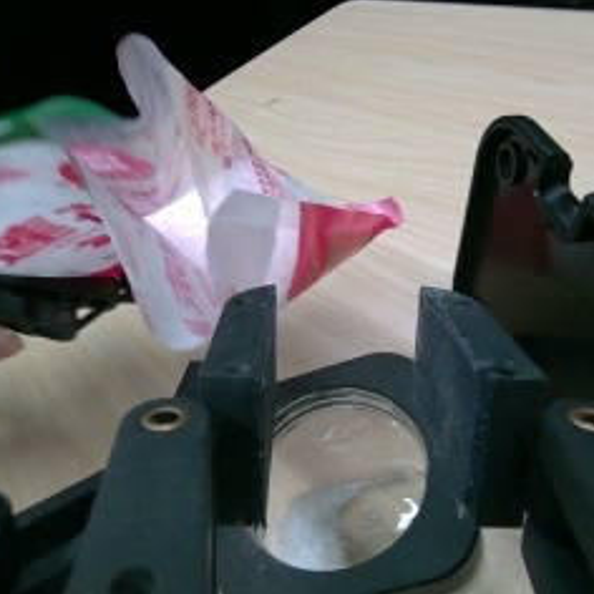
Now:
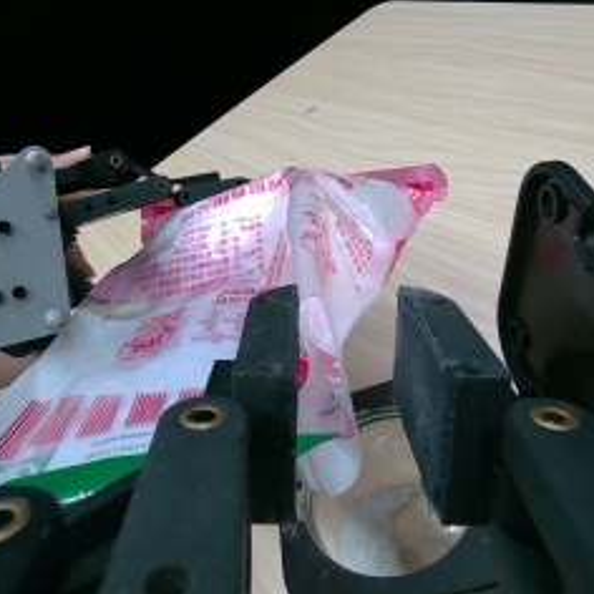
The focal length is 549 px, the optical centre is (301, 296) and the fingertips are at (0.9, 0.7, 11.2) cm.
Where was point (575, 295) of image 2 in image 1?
[532, 260]
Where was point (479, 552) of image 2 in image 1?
[425, 543]
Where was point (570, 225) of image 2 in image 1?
[529, 182]
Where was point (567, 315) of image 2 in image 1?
[524, 284]
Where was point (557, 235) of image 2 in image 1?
[515, 197]
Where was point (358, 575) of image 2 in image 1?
[298, 570]
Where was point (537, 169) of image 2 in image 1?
[496, 126]
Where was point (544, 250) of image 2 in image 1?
[502, 216]
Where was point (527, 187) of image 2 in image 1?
[485, 149]
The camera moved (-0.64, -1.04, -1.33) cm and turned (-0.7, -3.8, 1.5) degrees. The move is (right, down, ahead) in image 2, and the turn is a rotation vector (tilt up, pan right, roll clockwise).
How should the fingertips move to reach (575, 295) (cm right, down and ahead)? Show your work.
Match in image 1: (532, 260)
Lens distortion: small
Without the rotation = (532, 260) rotated by (0.7, 3.8, -1.5) degrees = (575, 245)
Parallax in y = 245 - 295 = -50 px
Pixels from centre = 245 - 296 = -51 px
Depth = (focal length * move down - pixels from centre * move ahead) / parallax = (549 * (-1.04) - (-51) * (-1.33)) / (-50) = (-570.96 - 67.83) / (-50) = -638.79 / (-50) = 12.8 cm
Right of the camera = (x - centre x) * depth / focal length = (575 - 301) * 12.8 / 549 = 6.4 cm
Down from the camera = (y - centre y) * depth / focal length = (295 - 296) * 12.8 / 549 = 0.0 cm
Offset = (right, down, depth) - fingertips = (6.4, 0.0, 12.8) - (0.9, 0.7, 11.2) = (5.5, -0.7, 1.6) cm
Between the fingers? no
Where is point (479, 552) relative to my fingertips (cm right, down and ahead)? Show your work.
Match in image 1: (425, 543)
Lens distortion: small
Without the rotation = (425, 543) rotated by (0.7, 3.8, -1.5) degrees = (470, 535)
Parallax in y = 535 - 552 = -17 px
Pixels from centre = 535 - 296 = 239 px
Depth = (focal length * move down - pixels from centre * move ahead) / parallax = (549 * (-1.04) - 239 * (-1.33)) / (-17) = (-570.96 - (-317.87)) / (-17) = -253.09 / (-17) = 14.9 cm
Right of the camera = (x - centre x) * depth / focal length = (479 - 301) * 14.9 / 549 = 4.8 cm
Down from the camera = (y - centre y) * depth / focal length = (552 - 296) * 14.9 / 549 = 6.9 cm
Offset = (right, down, depth) - fingertips = (4.8, 6.9, 14.9) - (0.9, 0.7, 11.2) = (3.9, 6.2, 3.7) cm
Between the fingers? no
